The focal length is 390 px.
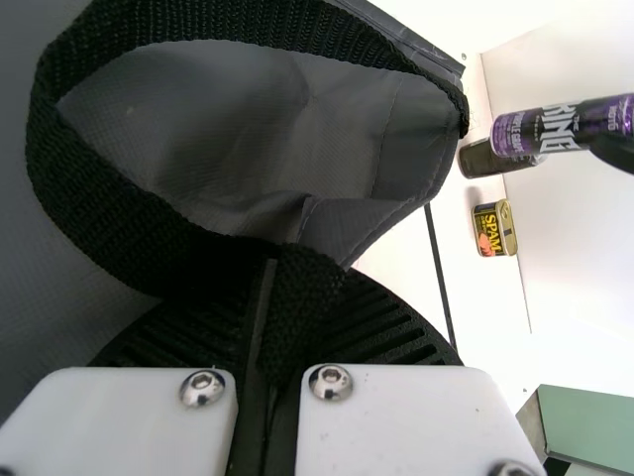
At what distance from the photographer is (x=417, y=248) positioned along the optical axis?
1.846ft

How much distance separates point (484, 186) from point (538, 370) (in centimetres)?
40.4

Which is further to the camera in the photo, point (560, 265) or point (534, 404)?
point (534, 404)

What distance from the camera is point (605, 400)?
2.155 meters

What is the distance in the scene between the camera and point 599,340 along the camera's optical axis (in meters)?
0.714

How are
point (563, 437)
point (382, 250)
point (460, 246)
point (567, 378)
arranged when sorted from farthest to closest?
point (563, 437) > point (567, 378) > point (460, 246) > point (382, 250)

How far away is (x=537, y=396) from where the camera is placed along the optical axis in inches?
94.45

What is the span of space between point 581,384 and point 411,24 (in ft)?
2.443

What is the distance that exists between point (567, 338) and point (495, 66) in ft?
1.848

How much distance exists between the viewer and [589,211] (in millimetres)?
698

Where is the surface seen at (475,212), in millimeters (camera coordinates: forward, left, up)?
(682, -279, 34)

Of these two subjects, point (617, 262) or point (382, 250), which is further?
point (617, 262)

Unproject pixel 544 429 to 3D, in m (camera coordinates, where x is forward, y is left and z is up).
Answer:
(2.410, -1.432, -1.246)

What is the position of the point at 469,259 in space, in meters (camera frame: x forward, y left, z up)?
(0.660, -0.260, -0.047)

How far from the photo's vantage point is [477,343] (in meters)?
0.648

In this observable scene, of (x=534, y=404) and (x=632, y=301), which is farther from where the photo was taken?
(x=534, y=404)

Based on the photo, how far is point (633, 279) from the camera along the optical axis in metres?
0.665

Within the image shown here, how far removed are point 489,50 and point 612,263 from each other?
0.475 m

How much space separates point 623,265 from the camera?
0.672 metres

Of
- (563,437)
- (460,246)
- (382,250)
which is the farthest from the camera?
(563,437)

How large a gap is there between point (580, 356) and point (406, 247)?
484 mm

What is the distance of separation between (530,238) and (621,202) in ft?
0.535

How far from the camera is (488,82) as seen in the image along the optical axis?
0.798 metres
